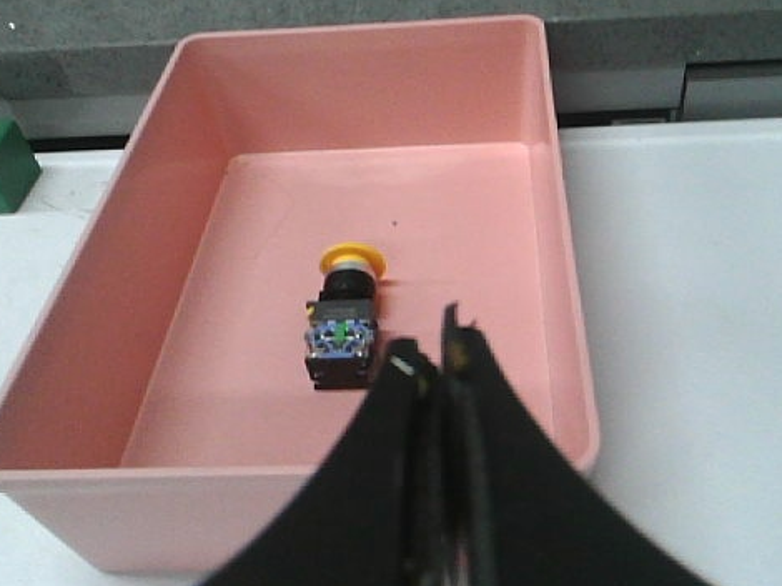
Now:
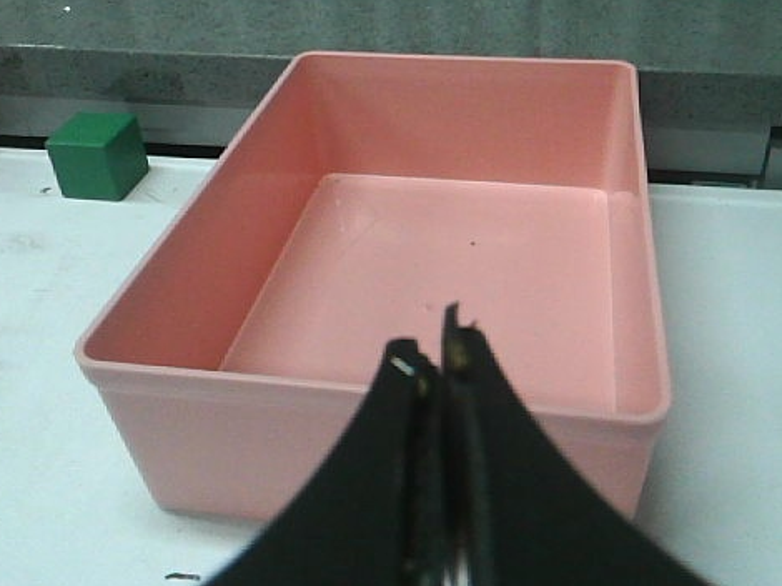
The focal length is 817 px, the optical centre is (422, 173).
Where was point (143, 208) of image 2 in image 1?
[40, 220]
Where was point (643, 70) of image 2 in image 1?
[551, 22]
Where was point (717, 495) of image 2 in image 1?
[656, 475]
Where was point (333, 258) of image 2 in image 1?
[251, 259]
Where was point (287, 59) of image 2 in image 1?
[170, 44]
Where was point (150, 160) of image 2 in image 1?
[40, 159]
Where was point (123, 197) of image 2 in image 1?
[16, 208]
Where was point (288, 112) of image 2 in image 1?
[180, 109]
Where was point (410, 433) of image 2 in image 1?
on the gripper
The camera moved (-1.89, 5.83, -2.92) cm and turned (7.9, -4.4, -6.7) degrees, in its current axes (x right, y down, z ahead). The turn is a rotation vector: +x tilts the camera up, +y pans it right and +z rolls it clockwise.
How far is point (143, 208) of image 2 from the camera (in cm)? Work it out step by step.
Match in image 1: (40, 220)
Lens distortion: small
Without the rotation = (40, 220) rotated by (-7.9, 4.4, 6.7) degrees = (100, 290)
Parallax in y = 290 - 208 = 82 px
Pixels from centre = 290 - 173 = 117 px
Depth = (focal length · move down - pixels from centre · move ahead) / parallax = (817 · 5.83 - 117 · (-2.92)) / 82 = (4763.11 - (-341.64)) / 82 = 5104.75 / 82 = 62.3 cm
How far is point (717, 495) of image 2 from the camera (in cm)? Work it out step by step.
Match in image 1: (656, 475)
Lens distortion: small
Without the rotation = (656, 475) rotated by (-7.9, 4.4, 6.7) degrees = (696, 653)
Parallax in y = 653 - 495 = 158 px
Pixels from centre = 653 - 173 = 480 px
Depth = (focal length · move down - pixels from centre · move ahead) / parallax = (817 · 5.83 - 480 · (-2.92)) / 158 = (4763.11 - (-1401.6)) / 158 = 6164.71 / 158 = 39.0 cm
